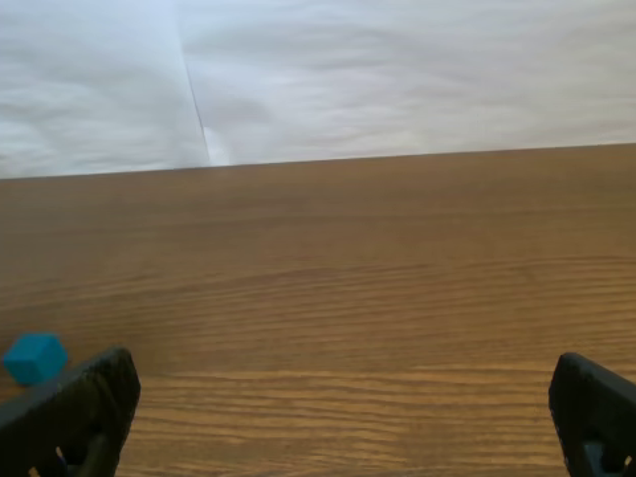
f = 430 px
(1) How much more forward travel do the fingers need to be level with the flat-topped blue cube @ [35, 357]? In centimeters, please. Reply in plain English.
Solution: Moving straight along its axis, the tool tip reaches the level of the flat-topped blue cube @ [35, 357] after 12.9 cm.
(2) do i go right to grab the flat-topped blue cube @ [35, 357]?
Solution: Nope.
